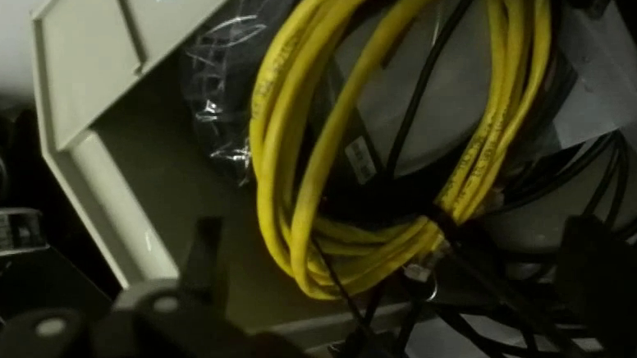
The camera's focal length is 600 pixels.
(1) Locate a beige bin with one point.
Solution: (90,76)
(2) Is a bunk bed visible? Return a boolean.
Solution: false
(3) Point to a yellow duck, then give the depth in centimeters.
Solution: not found
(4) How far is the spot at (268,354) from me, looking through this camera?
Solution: 8.9 centimetres
